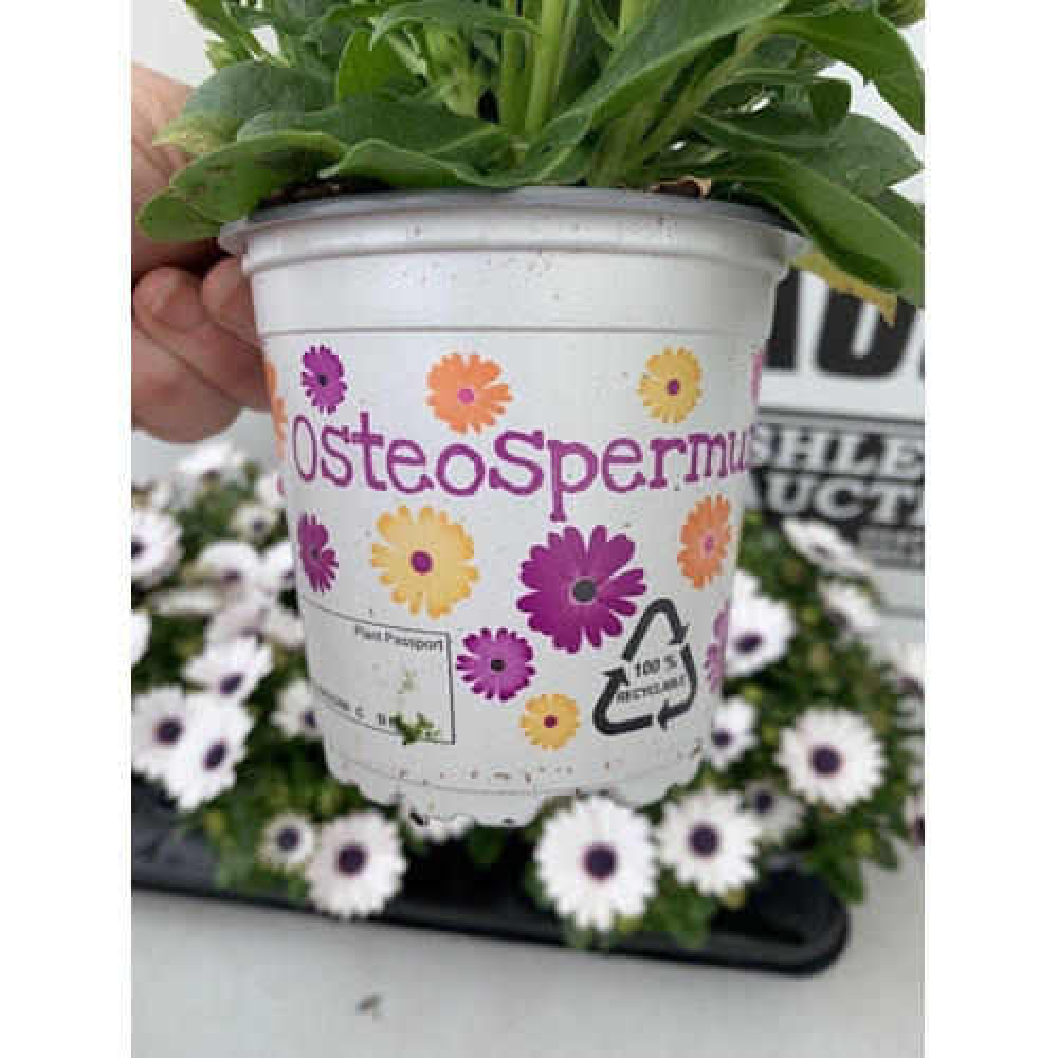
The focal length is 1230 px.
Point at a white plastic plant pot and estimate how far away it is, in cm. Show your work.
Position in the image: (513, 481)
Edge pixels: (513, 195), (513, 824)
Size in pixels = 824 - 195 = 629 px
Real size ~ 13.9 cm
Depth = focal length * real size / size in pixels = 1230 * 13.9 / 629 = 27.2 cm
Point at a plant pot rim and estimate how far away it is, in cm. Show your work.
Position in the image: (502, 199)
Edge pixels: (223, 229), (781, 216)
Size in pixels = sqrt((781 - 223)**2 + (229 - 216)**2) = 558 px
Real size ~ 11.5 cm
Depth = focal length * real size / size in pixels = 1230 * 11.5 / 558 = 25.3 cm
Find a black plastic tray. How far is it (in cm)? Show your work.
Position in the image: (506, 910)
Edge pixels: (132, 853), (843, 942)
Size in pixels = sqrt((843 - 132)**2 + (942 - 853)**2) = 717 px
Real size ~ 26.2 cm
Depth = focal length * real size / size in pixels = 1230 * 26.2 / 717 = 44.9 cm
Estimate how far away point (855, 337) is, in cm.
54.6
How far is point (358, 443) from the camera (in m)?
0.27
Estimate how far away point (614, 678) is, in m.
0.28
